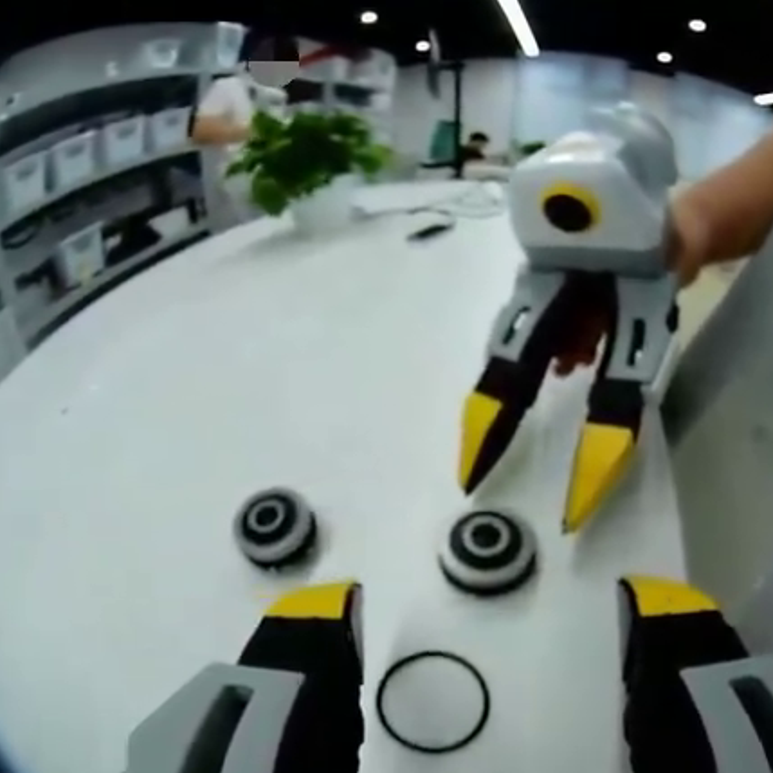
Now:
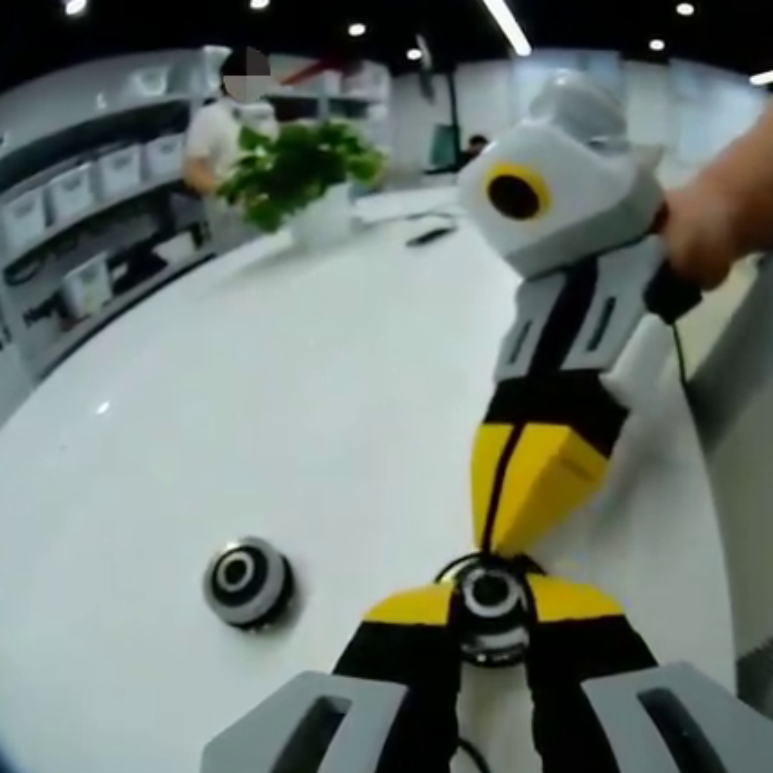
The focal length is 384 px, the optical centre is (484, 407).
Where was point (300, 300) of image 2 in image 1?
[306, 283]
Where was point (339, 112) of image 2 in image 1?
[344, 99]
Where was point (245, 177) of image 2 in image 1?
[256, 159]
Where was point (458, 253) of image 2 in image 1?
[454, 249]
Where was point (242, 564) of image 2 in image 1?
[273, 510]
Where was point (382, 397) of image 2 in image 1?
[391, 375]
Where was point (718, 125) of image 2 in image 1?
[717, 140]
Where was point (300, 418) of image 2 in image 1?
[314, 390]
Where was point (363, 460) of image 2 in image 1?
[375, 428]
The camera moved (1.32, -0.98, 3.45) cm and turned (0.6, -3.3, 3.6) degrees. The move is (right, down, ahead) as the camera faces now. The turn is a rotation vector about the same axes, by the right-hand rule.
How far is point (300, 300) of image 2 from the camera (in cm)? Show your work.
Same point in image 1: (306, 283)
Lens distortion: too large to triangulate
Depth ≈ 43.7 cm
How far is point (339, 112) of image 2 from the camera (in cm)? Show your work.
Same point in image 1: (344, 99)
Lens distortion: too large to triangulate
Depth ≈ 279.0 cm
